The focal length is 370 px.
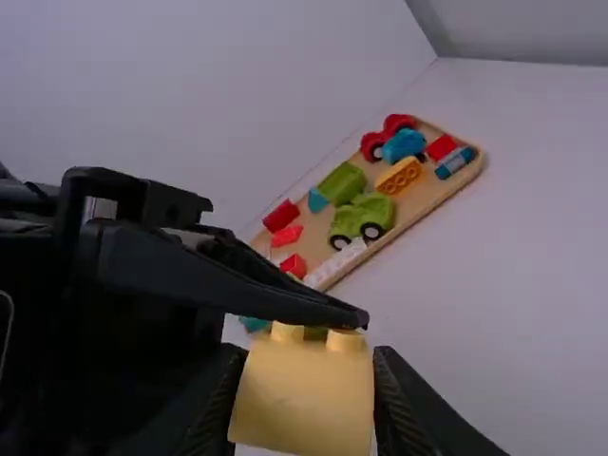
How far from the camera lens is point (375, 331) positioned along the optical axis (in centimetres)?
36.8

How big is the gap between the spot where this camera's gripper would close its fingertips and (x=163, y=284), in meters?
0.05

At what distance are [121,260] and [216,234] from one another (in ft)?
0.20

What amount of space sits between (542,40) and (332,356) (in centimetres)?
58.0

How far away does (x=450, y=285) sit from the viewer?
343 millimetres

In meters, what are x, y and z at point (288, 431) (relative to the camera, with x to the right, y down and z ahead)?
(-0.004, 0.044, 0.082)

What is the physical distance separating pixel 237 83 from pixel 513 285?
1.956ft

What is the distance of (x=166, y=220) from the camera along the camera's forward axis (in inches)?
5.95

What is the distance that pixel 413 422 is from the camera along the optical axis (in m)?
0.06

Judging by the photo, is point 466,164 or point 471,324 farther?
point 466,164

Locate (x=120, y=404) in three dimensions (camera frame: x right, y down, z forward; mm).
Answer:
(-54, 50, 107)

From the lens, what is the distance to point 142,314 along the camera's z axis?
0.401ft

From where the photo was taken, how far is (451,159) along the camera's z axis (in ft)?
1.45

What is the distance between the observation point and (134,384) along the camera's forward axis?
4.23 inches

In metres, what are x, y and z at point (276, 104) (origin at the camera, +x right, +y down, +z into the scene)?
(-0.056, -0.251, 0.732)

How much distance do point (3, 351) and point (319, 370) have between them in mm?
88

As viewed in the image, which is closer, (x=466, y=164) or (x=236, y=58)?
(x=466, y=164)

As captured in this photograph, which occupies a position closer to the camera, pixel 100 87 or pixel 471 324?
pixel 471 324

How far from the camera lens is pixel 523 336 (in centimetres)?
26.8

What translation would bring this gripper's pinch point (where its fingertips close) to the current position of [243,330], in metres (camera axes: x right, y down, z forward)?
(-0.090, 0.106, 0.443)

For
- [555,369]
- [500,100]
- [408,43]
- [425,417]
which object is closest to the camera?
[425,417]

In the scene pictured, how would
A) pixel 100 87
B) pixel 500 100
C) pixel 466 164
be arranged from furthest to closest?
pixel 100 87, pixel 500 100, pixel 466 164

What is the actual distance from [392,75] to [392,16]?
4.10 inches

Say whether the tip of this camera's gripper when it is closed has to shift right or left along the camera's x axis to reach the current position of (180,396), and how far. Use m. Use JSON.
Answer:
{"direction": "left", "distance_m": 0.023}

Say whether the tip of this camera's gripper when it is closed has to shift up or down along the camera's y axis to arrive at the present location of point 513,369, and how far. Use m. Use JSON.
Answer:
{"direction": "down", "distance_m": 0.060}

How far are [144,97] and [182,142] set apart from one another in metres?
0.10

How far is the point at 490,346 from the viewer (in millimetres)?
279
